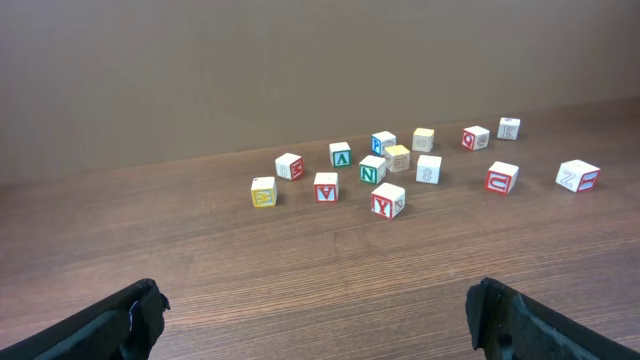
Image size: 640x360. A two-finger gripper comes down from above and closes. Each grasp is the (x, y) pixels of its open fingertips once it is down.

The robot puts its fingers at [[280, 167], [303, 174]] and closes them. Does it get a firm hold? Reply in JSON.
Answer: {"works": true}

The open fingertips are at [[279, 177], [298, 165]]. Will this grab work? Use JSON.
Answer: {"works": true}

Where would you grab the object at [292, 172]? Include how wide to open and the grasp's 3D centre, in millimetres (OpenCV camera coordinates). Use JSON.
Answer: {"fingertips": [[270, 174], [310, 168]], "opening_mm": 62, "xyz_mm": [-47, -15, 512]}

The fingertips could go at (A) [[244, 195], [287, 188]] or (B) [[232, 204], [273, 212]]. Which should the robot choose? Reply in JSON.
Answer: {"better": "A", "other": "slips"}

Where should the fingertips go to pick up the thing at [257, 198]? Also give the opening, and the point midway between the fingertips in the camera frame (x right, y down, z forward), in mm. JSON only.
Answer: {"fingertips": [[247, 198], [285, 196]], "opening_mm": 52, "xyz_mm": [-75, 22, 452]}

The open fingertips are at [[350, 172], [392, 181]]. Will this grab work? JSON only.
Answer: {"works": true}

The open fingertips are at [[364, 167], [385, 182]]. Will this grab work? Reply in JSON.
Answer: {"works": true}

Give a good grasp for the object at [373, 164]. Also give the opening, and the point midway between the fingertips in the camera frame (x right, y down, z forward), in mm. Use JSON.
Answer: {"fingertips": [[357, 171], [389, 178]], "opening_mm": 52, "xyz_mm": [78, -10, 484]}

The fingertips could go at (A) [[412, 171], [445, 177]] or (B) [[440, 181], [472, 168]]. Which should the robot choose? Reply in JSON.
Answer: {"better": "A", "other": "finger_hits_object"}

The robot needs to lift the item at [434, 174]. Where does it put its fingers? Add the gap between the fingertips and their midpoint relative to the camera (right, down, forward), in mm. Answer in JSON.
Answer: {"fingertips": [[410, 172], [447, 177]], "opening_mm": 51, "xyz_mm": [156, -9, 471]}

